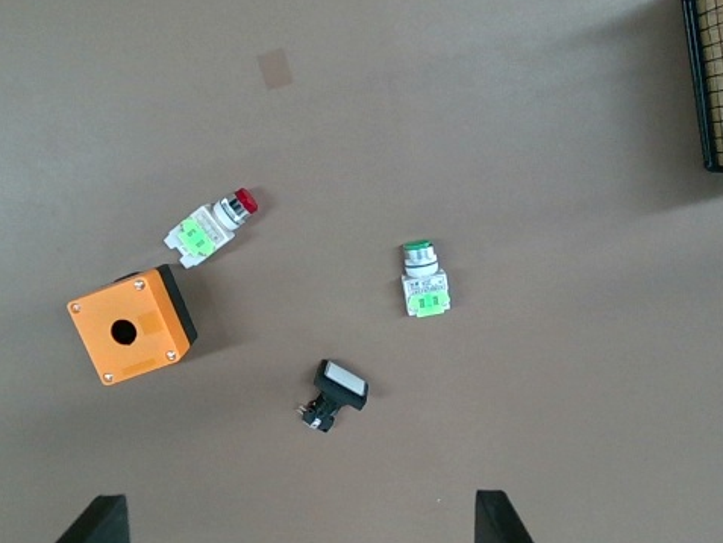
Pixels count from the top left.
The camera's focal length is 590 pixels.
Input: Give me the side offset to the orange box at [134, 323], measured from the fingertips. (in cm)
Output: Left 15.9 cm
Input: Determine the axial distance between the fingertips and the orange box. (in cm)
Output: 31.2 cm
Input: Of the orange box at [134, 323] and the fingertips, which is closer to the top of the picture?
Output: The orange box at [134, 323]
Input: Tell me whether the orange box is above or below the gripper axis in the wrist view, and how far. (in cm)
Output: Up 0.3 cm
